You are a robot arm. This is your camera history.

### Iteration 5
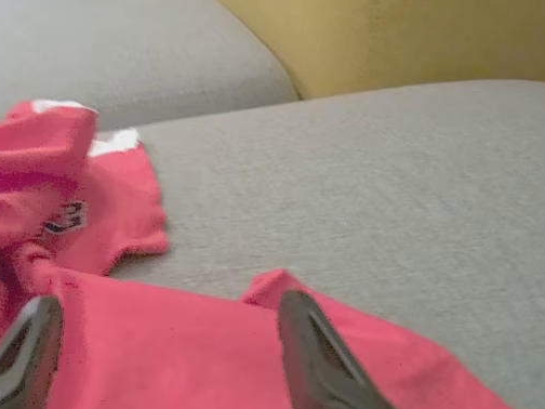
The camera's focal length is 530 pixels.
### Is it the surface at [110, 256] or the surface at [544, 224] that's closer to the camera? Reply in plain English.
The surface at [110, 256] is nearer.

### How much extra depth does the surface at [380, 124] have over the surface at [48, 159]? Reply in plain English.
16.1 cm behind.

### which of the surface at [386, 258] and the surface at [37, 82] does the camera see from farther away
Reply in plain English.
The surface at [37, 82] sits farther back.


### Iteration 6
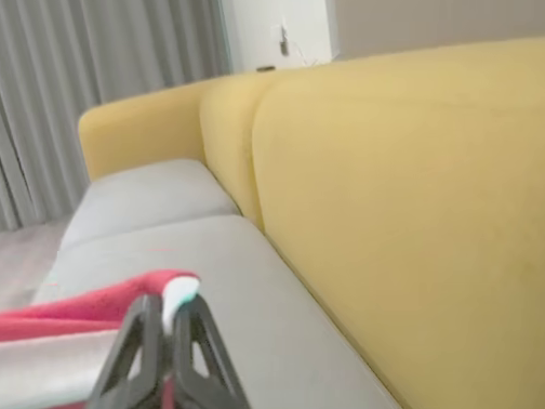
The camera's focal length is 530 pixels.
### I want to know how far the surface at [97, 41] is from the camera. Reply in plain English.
Its depth is about 331.7 cm.


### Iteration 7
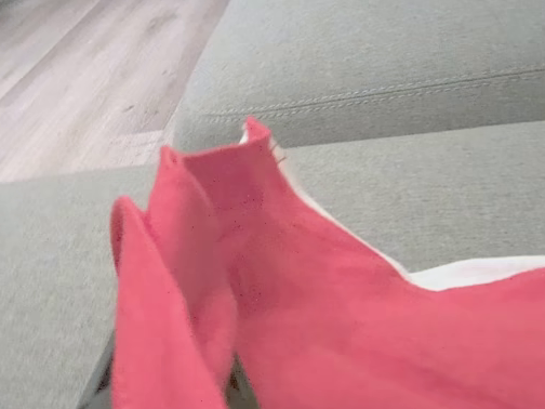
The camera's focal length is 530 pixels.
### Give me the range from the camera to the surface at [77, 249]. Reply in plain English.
29.1 cm, roughly.

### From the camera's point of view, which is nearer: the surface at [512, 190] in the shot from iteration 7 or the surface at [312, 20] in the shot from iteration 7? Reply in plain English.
It's the surface at [512, 190] in the shot from iteration 7.

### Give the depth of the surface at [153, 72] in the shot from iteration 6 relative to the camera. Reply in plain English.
Roughly 344.1 cm from the viewpoint.

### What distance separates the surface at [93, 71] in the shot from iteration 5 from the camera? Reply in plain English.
I'd say 55.8 cm.

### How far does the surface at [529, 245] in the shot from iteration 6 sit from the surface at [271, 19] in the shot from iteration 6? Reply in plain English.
About 199.9 cm apart.

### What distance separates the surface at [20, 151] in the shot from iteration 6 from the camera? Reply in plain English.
It's 330.3 cm away.

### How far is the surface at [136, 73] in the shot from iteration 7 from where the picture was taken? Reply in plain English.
157.9 cm.

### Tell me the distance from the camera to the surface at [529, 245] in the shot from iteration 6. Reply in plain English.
I'd say 42.4 cm.

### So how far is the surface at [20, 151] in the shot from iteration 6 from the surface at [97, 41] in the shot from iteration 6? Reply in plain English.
About 85.3 cm apart.

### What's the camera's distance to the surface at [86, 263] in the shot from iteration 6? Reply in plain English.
117.7 cm.

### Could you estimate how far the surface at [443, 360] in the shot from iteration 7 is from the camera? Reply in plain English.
Around 15.3 cm.

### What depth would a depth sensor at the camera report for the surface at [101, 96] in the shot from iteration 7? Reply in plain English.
Approximately 150.7 cm.

